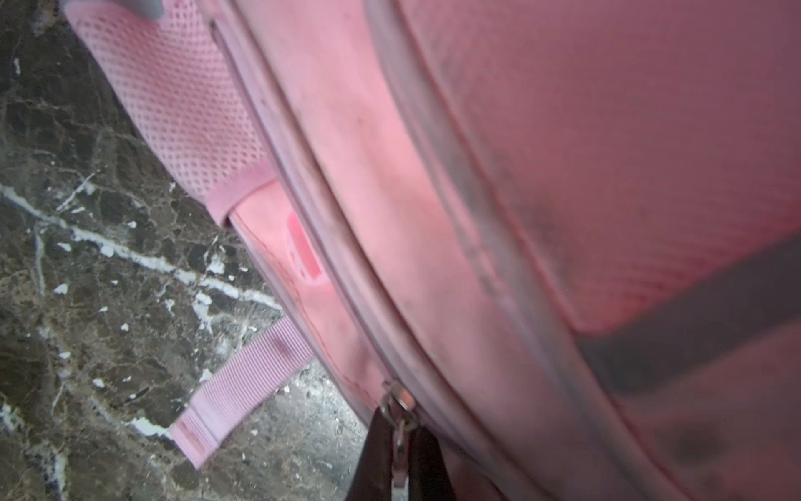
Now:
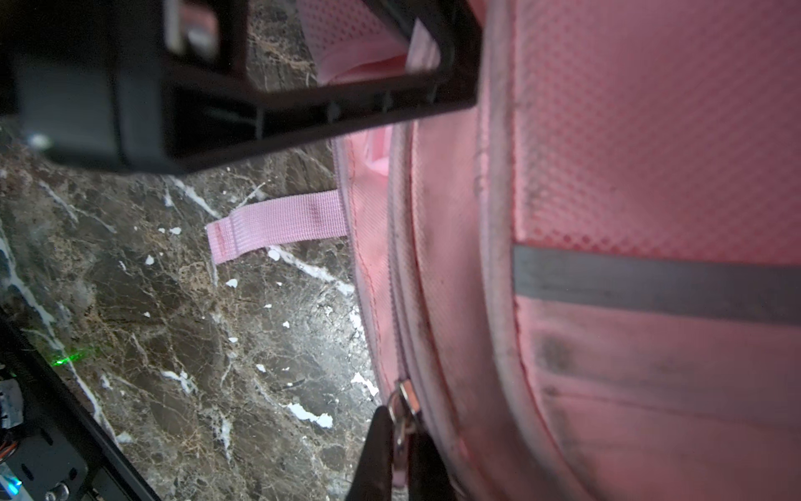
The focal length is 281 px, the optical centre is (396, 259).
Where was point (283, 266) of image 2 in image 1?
[118, 262]
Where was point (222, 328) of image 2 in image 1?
[52, 343]
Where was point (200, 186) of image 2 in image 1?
[21, 185]
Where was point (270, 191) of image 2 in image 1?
[100, 182]
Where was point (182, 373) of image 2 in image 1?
[4, 407]
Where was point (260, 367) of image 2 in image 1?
[98, 382]
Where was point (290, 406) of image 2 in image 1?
[135, 422]
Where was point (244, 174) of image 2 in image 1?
[70, 166]
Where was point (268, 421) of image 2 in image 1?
[109, 445]
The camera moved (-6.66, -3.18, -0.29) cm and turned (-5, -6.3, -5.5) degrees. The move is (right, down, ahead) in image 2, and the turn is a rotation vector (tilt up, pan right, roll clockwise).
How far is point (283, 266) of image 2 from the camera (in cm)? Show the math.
Match in image 1: (118, 262)
Lens distortion: small
Without the rotation = (118, 262) rotated by (5, 6.3, 5.5) degrees = (174, 215)
Shift in x = 174 - 283 = -109 px
Pixels from centre = 174 - 396 = -222 px
Depth = (focal length × move right - pixels from centre × move ahead) / shift = (281 × (-6.66) - (-222) × (-0.29)) / (-109) = (-1871.46 - 64.38) / (-109) = -1935.84 / (-109) = 17.8 cm
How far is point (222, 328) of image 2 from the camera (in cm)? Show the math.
Match in image 1: (52, 343)
Lens distortion: small
Without the rotation = (52, 343) rotated by (5, 6.3, 5.5) degrees = (120, 282)
Shift in x = 120 - 222 = -102 px
Pixels from centre = 120 - 396 = -276 px
Depth = (focal length × move right - pixels from centre × move ahead) / shift = (281 × (-6.66) - (-276) × (-0.29)) / (-102) = (-1871.46 - 80.04) / (-102) = -1951.5 / (-102) = 19.1 cm
